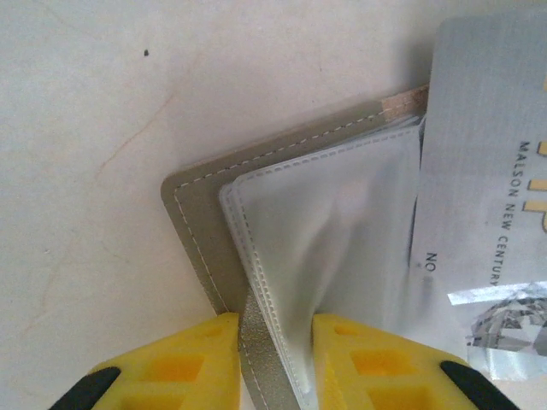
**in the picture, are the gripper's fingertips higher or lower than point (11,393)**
higher

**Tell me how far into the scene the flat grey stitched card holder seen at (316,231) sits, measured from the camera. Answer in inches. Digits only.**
3

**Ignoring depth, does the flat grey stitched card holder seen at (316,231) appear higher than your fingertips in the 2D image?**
yes

